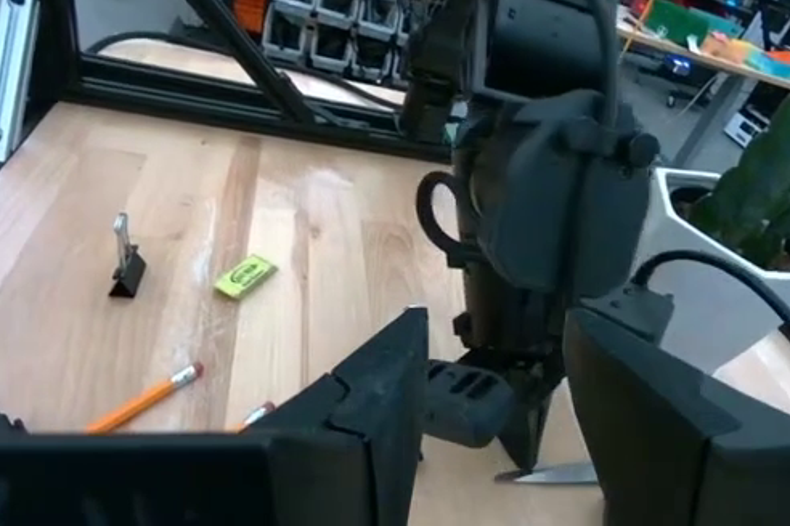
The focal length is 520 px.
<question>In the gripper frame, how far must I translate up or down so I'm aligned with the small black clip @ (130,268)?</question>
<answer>8.3cm down</answer>
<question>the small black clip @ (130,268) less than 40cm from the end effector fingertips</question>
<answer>yes</answer>
